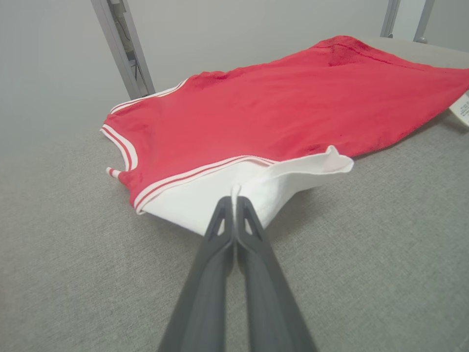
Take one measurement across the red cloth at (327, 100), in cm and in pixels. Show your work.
Actual size ≈ 40.9 cm
Opposite edges: (135, 149), (455, 68)
Size in the image = √((455 − 135)² + (149 − 68)²) = 330 px
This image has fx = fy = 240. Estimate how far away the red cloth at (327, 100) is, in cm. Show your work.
Depth = focal length × actual size / size in the image = 240 × 40.9 / 330 = 29.7 cm
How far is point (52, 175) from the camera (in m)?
0.263
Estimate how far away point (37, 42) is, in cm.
47.4
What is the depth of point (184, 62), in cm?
65.3
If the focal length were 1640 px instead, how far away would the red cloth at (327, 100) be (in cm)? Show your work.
Depth = focal length × actual size / size in the image = 1640 × 40.9 / 330 = 203.3 cm
